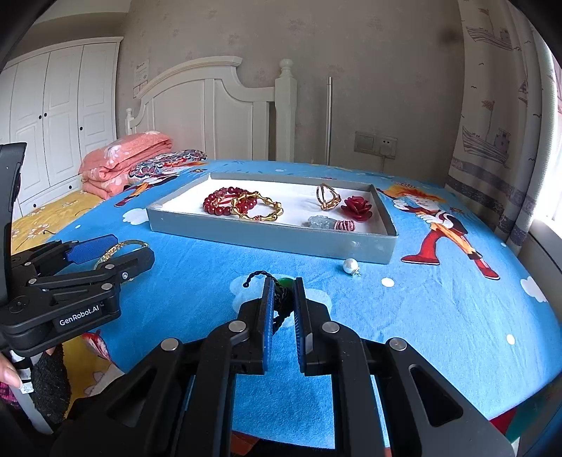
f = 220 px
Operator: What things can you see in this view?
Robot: I can see a tray of bracelets and other jewellery on a blue cartoon cloth, a small pearl-like piece, a dark item by my gripper, a second gripper, a white headboard, folded pink bedding, a white wardrobe and a curtain.
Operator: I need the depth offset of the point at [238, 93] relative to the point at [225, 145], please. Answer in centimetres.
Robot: -15.6 cm.
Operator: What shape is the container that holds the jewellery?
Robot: Rectangular and shallow
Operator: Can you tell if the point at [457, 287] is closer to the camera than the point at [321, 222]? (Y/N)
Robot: Y.
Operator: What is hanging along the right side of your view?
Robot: A pale patterned curtain
